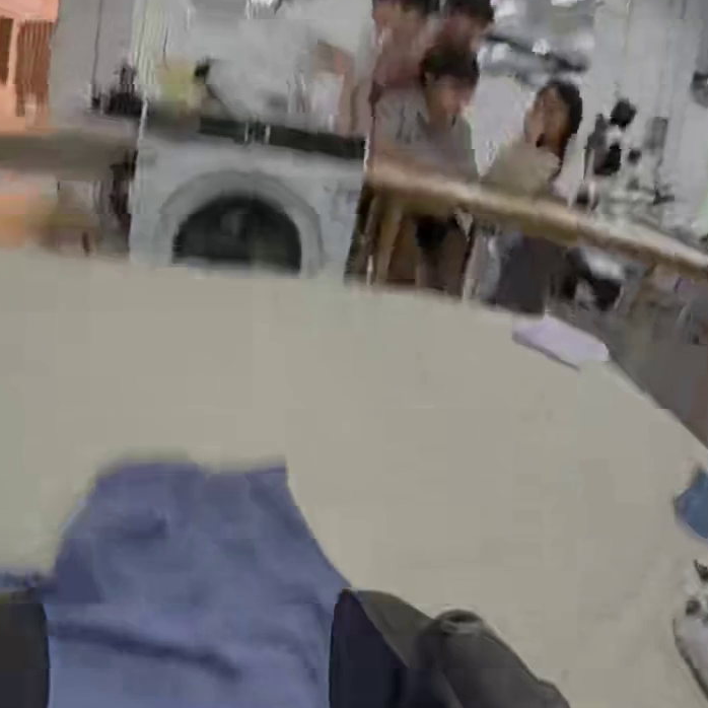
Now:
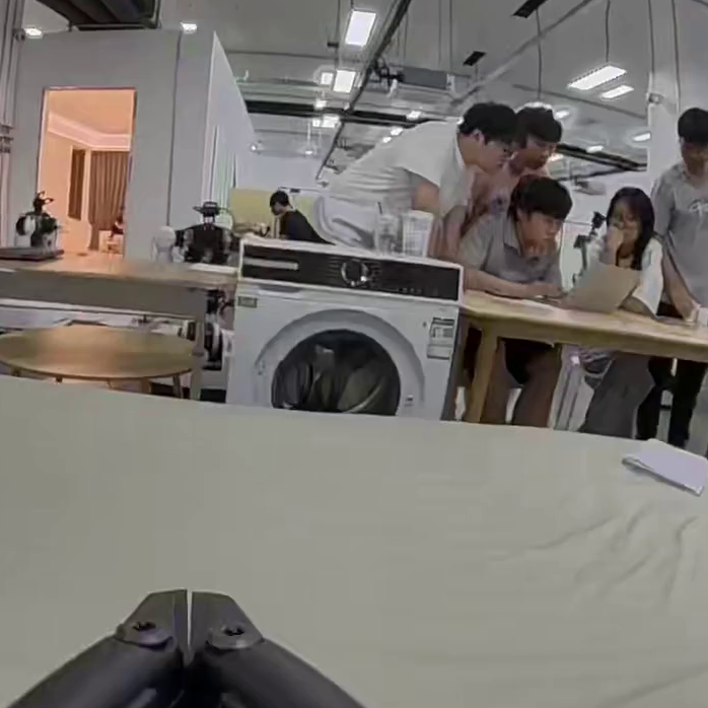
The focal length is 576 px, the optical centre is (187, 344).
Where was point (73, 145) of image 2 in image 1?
[0, 12]
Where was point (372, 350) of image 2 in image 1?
[276, 214]
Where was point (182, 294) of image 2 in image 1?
[91, 156]
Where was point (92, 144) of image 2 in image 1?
[19, 11]
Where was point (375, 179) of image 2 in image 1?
[291, 43]
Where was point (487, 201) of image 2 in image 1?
[401, 70]
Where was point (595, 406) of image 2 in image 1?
[503, 286]
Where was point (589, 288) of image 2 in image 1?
[503, 169]
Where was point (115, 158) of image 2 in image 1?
[41, 25]
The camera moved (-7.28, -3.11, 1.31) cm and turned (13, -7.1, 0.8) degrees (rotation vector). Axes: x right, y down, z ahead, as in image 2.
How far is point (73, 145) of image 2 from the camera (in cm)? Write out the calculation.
Same point in image 1: (0, 12)
Lens distortion: too large to triangulate
Depth ≈ 663.4 cm
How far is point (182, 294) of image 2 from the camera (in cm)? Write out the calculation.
Same point in image 1: (91, 156)
Lens distortion: too large to triangulate
Depth ≈ 157.8 cm
